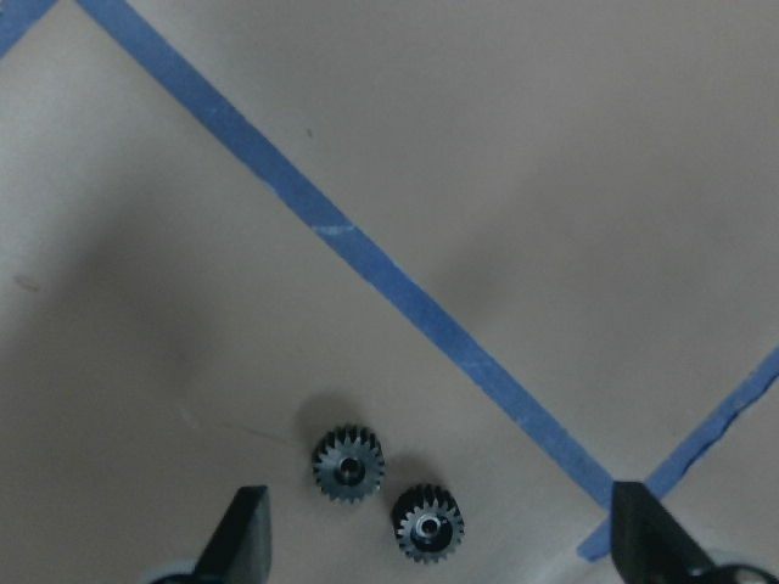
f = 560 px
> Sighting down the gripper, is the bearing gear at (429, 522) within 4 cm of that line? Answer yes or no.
Yes
